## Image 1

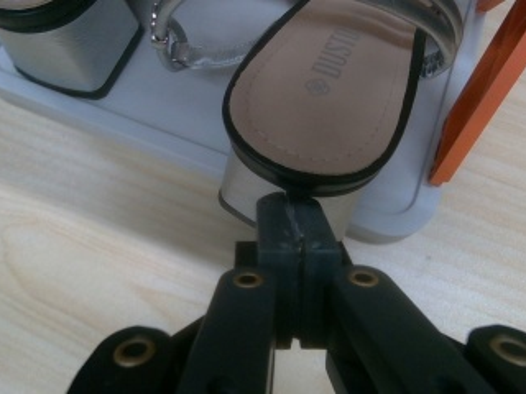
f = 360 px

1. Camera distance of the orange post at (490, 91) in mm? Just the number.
135
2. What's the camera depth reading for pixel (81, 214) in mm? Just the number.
166
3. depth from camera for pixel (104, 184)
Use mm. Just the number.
171
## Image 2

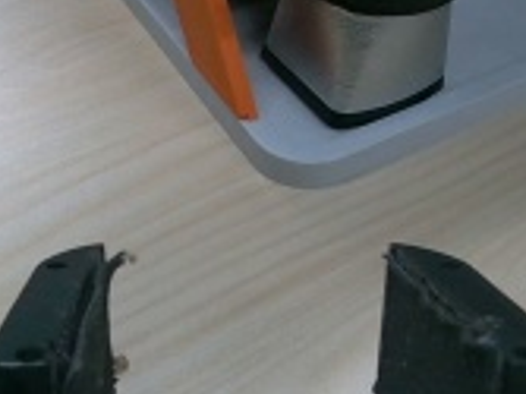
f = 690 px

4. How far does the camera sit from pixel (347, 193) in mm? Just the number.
236
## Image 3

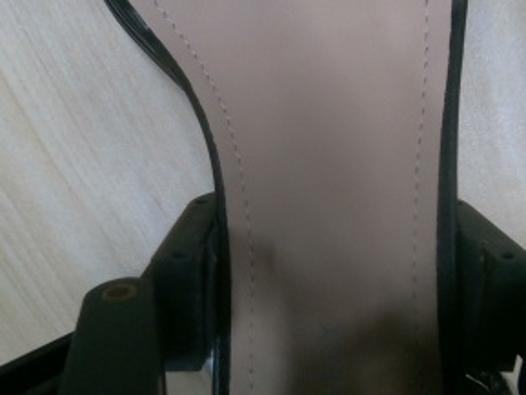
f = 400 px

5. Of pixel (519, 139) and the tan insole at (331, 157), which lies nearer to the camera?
tan insole at (331, 157)
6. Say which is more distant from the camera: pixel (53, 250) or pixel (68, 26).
pixel (53, 250)
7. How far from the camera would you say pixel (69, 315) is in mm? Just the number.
140
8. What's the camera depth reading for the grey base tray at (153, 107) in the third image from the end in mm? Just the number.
173
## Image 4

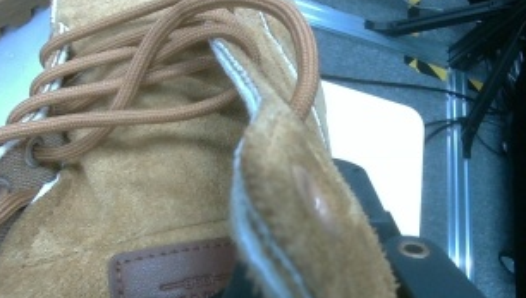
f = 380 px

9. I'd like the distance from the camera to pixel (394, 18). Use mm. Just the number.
1414
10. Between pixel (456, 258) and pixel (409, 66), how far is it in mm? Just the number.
692
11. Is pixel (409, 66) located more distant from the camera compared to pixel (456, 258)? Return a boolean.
True
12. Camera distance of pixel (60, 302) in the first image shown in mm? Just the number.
153
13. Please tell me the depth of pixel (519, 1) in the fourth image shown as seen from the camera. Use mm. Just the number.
1097
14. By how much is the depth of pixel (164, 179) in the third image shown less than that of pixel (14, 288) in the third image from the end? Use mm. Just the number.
87
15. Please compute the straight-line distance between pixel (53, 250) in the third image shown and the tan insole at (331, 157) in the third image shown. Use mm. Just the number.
99
